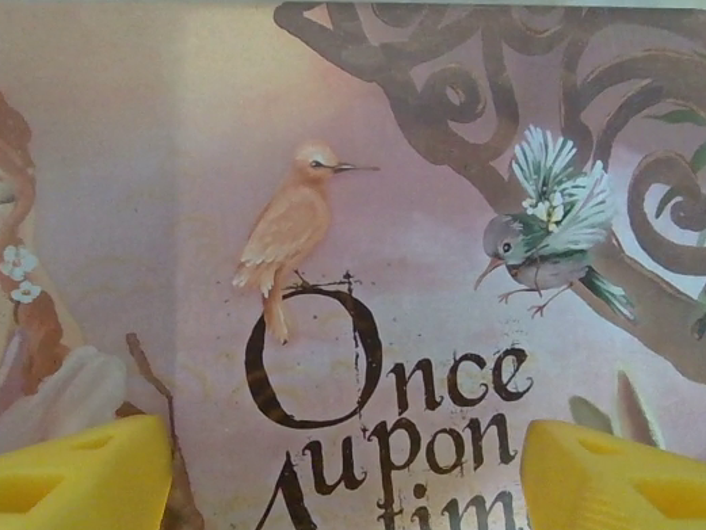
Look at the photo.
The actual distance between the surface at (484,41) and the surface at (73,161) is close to 8.4 centimeters.
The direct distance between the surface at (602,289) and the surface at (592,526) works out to 5.5 centimeters.
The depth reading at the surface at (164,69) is 9.6 centimeters.
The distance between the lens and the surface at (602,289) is 11.3 centimeters.
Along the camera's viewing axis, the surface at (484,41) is 11.0 centimeters out.
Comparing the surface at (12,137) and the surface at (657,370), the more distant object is the surface at (657,370).
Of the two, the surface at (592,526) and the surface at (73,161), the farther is the surface at (73,161).
